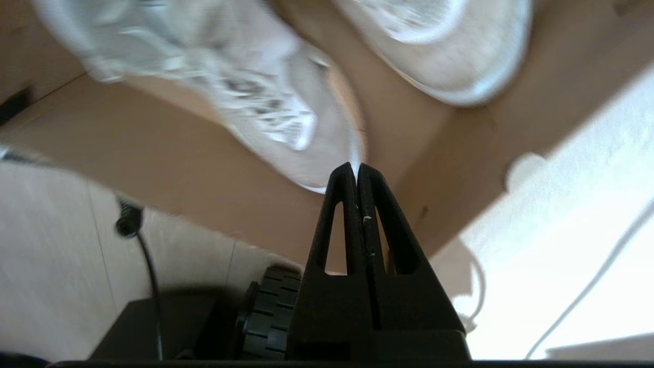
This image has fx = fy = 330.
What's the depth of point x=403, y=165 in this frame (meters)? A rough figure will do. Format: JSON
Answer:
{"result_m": 0.30}
